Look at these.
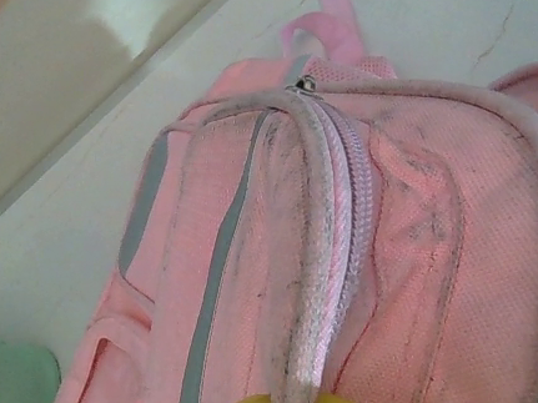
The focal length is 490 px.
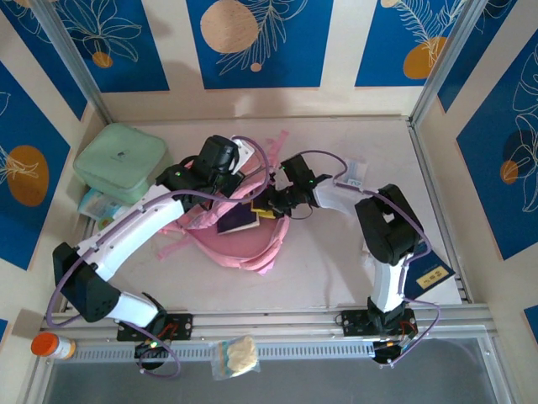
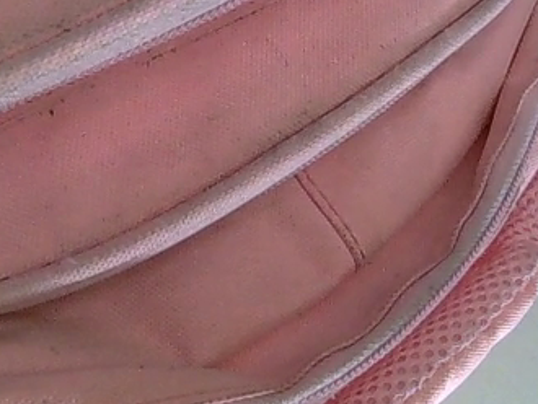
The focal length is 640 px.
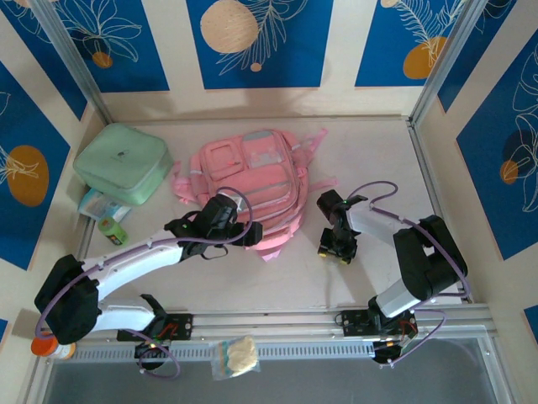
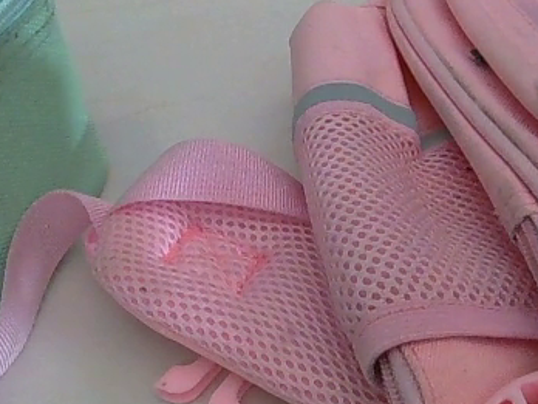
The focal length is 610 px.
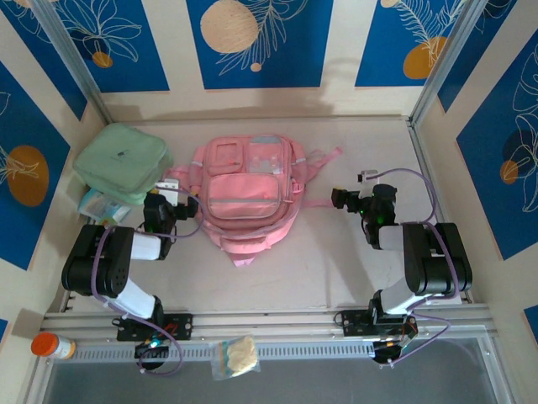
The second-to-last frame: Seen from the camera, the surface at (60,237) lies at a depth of 20 centimetres.
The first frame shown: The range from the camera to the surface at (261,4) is 48 centimetres.
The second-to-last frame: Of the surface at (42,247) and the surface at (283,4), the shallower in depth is the surface at (42,247).
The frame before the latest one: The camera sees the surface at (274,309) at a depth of 17 centimetres.
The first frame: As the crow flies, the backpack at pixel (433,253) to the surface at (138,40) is 49 centimetres.
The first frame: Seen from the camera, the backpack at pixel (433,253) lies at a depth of 11 centimetres.
